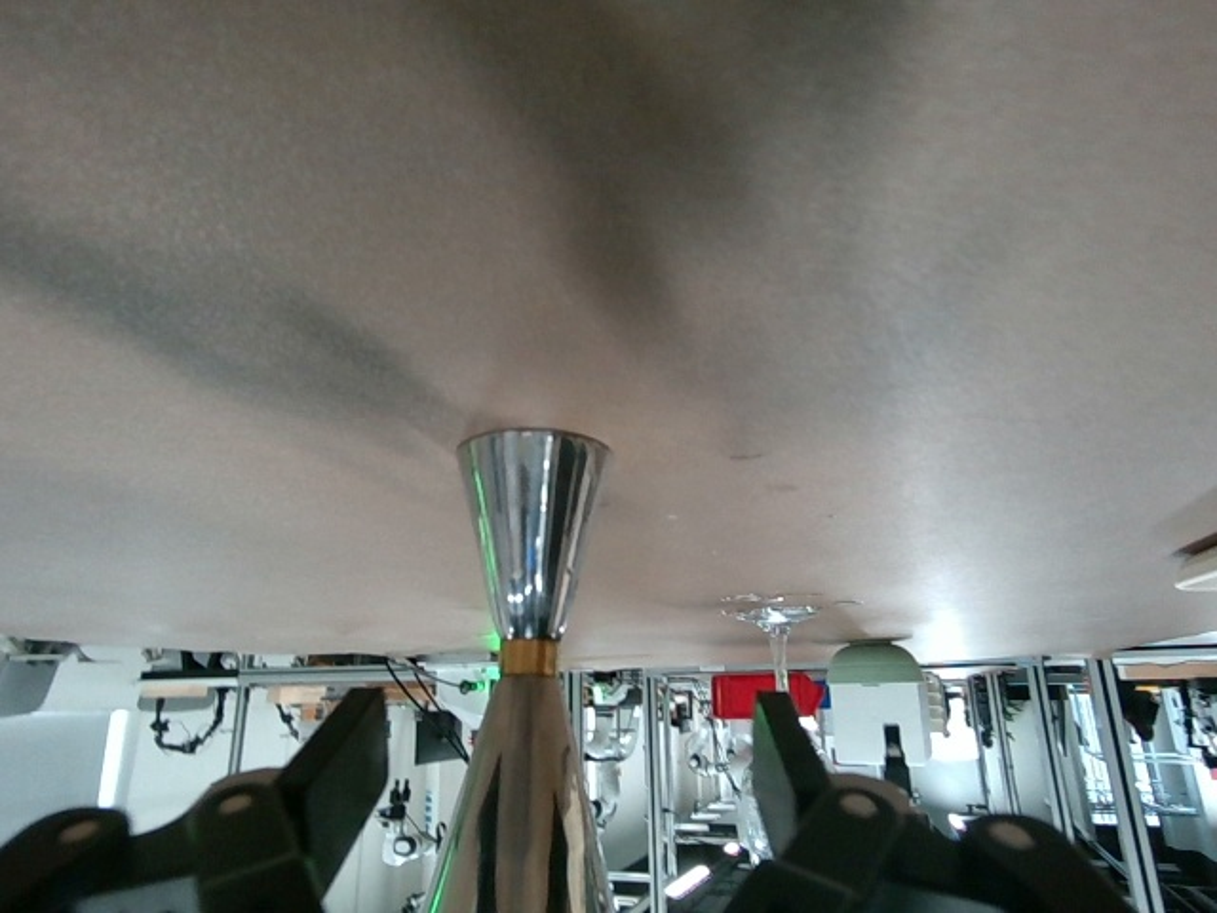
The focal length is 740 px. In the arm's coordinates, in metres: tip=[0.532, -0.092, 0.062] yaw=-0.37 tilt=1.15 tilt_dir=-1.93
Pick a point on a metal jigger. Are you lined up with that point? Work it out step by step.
Metal jigger: at (521, 851)
Spot straight below the gripper: (568, 743)
Gap right in the image: about -0.010 m
Gap up in the image: about 0.008 m (as if seen from straight overhead; perspective puts the point's pixel below the landing spot)
Image right, in the arm's axes = (cos(yaw), sin(yaw)) = (cos(-0.37), sin(-0.37)) = (0.932, -0.362)
Image up, in the arm's axes = (-sin(yaw), cos(yaw)) = (0.362, 0.932)
Move = gap right * image right + gap up * image up = -0.010 * (0.932, -0.362) + 0.008 * (0.362, 0.932) = (-0.006, 0.011) m
Goal = tip + move = (0.532, -0.092) + (-0.006, 0.011) = (0.526, -0.081) m
Length of the move = sqrt((-0.006)^2 + 0.011^2) = 0.013 m
Lined up (within 0.02 m)? 0.013 < 0.02, so yes
